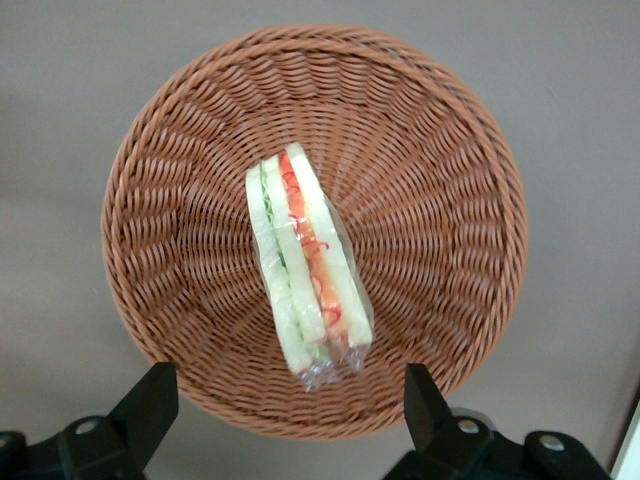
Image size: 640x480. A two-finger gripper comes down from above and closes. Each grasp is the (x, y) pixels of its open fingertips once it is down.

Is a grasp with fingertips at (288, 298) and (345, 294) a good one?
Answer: No

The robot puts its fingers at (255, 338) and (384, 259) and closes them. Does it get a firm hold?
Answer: Yes

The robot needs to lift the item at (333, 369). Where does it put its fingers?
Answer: [[263, 313], [367, 270]]

